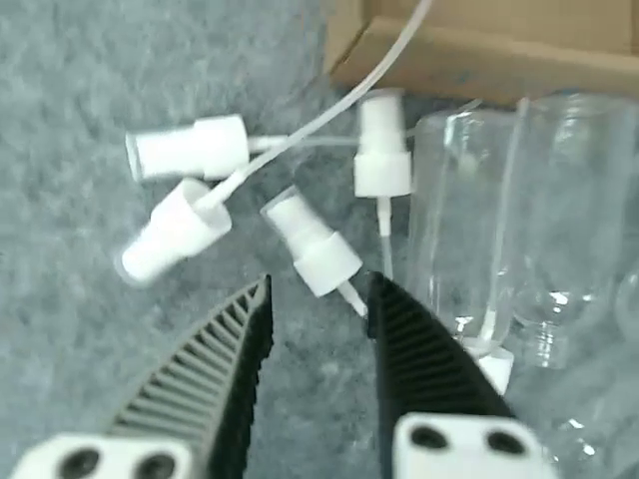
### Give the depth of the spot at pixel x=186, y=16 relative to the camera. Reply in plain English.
The distance from the camera to the spot at pixel x=186, y=16 is 0.158 metres.

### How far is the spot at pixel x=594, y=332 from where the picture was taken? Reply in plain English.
In this image, the depth of the spot at pixel x=594, y=332 is roughly 0.192 metres.

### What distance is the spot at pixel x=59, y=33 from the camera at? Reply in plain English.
The estimated depth of the spot at pixel x=59, y=33 from the camera is 0.152 metres.

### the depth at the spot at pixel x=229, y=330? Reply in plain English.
In this image, the depth of the spot at pixel x=229, y=330 is roughly 0.111 metres.

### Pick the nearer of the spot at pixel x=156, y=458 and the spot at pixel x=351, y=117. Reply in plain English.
Of the spot at pixel x=156, y=458 and the spot at pixel x=351, y=117, the shallower in depth is the spot at pixel x=156, y=458.

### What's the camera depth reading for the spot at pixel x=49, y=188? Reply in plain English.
The camera is separated from the spot at pixel x=49, y=188 by 0.157 metres.

